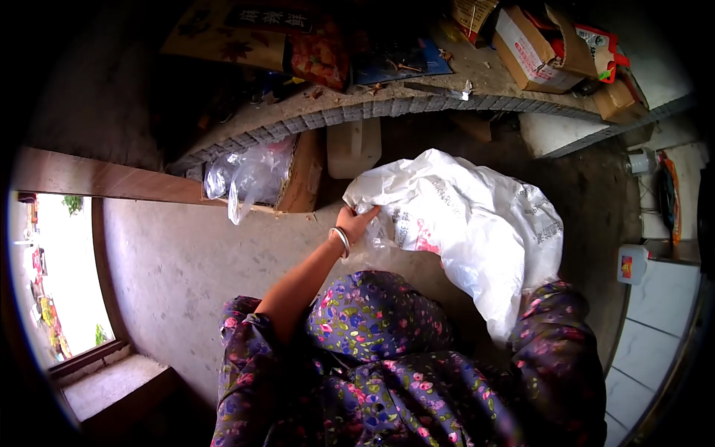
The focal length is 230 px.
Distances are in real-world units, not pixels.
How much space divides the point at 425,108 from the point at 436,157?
0.151m

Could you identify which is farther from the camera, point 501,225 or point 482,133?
point 482,133

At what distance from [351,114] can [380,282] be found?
0.719 ft

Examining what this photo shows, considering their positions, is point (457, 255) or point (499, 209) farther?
point (457, 255)

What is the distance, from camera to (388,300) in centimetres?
28.0

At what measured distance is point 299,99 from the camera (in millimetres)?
235

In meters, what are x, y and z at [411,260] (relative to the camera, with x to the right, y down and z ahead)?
(0.140, 0.117, 0.688)

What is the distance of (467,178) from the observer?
350 mm

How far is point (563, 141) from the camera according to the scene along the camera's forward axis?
0.485 m

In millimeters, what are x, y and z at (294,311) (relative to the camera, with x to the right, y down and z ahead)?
(-118, 148, 345)

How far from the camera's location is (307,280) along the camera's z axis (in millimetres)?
372

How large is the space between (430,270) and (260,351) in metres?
0.543

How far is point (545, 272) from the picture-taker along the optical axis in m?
0.269

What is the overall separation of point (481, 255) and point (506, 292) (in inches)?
3.21

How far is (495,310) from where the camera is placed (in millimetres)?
281

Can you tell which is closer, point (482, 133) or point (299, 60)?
point (299, 60)

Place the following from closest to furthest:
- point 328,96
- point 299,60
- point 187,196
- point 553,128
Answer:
point 299,60 < point 328,96 < point 187,196 < point 553,128

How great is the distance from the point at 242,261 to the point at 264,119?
0.625 m

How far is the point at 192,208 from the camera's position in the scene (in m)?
0.697

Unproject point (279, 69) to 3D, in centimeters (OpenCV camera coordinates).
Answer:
(-8.3, -14.5, 17.1)

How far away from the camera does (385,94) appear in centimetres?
23.3

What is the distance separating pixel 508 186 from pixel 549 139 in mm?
480

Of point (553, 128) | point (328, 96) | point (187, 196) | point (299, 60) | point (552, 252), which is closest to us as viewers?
point (299, 60)
